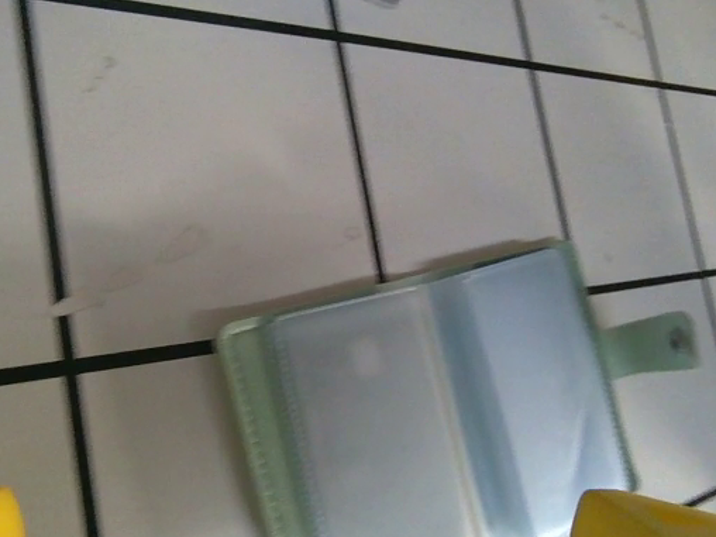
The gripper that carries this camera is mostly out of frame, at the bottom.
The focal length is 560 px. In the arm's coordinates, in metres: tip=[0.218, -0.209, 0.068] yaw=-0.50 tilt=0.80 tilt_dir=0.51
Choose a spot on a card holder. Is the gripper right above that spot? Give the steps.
Card holder: at (433, 451)
Spot straight below the gripper: (183, 482)
Error right in the picture ~ 0.075 m
Error up in the picture ~ 0.007 m
Picture right, in the arm's axes = (cos(yaw), sin(yaw)) = (cos(-0.50), sin(-0.50)) = (0.878, -0.479)
Picture up, in the arm's axes = (-sin(yaw), cos(yaw)) = (0.479, 0.878)
Move = error right * picture right + error up * picture up = 0.075 * (0.878, -0.479) + 0.007 * (0.479, 0.878) = (0.069, -0.030) m
Target = tip + move = (0.218, -0.209) + (0.069, -0.030) = (0.287, -0.239) m
Length of the move = sqrt(0.069**2 + (-0.030)**2) = 0.075 m
Lined up (within 0.02 m)? 0.075 >= 0.02, so no
